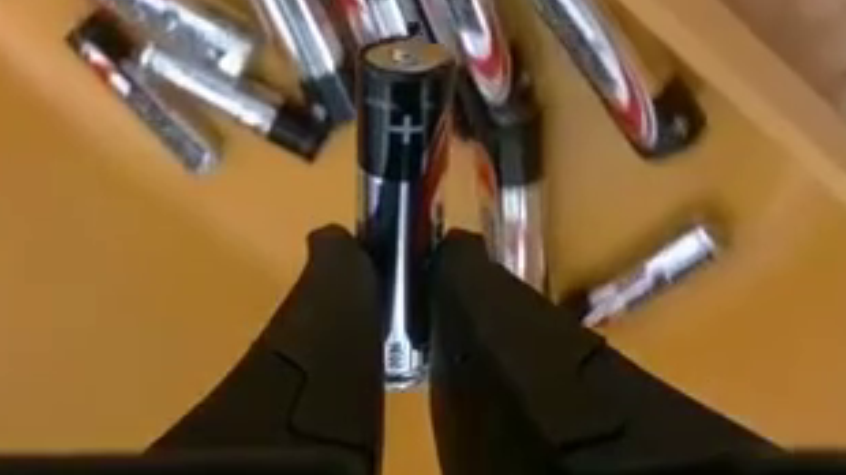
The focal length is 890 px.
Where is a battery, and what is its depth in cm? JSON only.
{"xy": [407, 69], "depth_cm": 9.7}
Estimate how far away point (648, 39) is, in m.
0.162
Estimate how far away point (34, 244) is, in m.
0.191
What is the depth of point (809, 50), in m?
0.160
